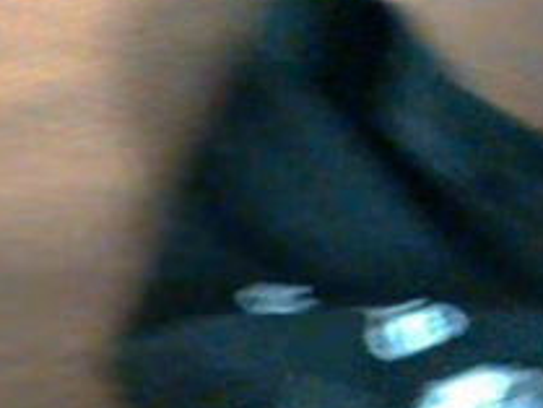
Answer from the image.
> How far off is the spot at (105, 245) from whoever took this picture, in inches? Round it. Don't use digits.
seven inches
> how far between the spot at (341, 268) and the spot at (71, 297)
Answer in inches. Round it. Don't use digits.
two inches
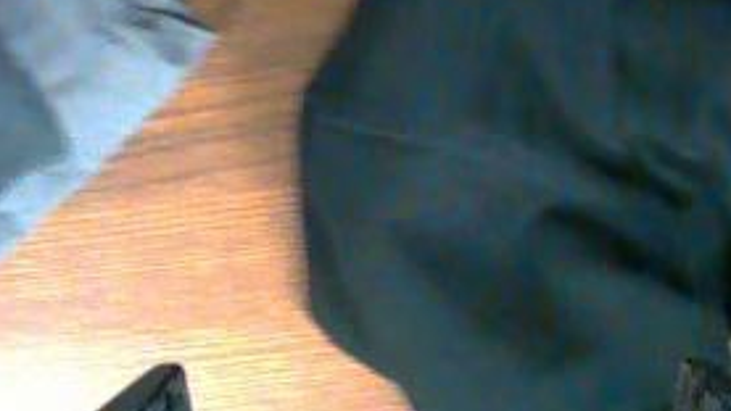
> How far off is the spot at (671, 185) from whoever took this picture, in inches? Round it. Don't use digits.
eleven inches
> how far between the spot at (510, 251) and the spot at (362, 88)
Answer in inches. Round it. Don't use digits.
three inches
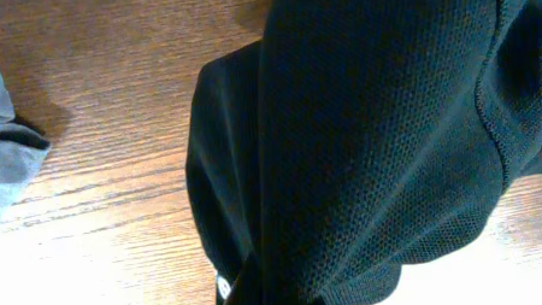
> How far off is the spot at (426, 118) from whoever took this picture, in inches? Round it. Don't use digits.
three inches
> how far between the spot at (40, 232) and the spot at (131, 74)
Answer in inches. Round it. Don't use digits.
three inches
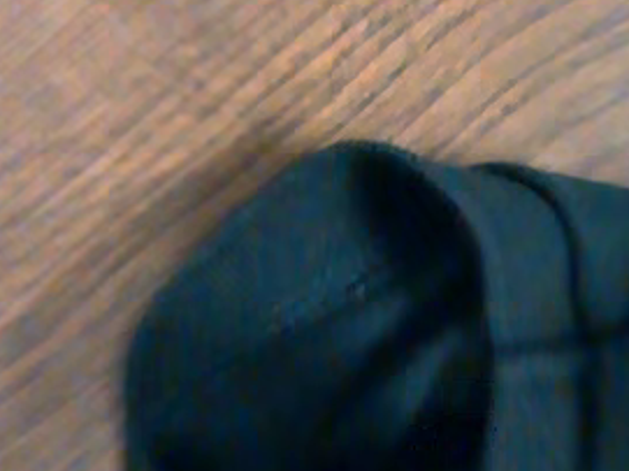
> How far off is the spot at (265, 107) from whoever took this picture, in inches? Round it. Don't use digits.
five inches
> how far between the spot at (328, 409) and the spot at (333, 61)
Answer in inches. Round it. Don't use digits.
two inches
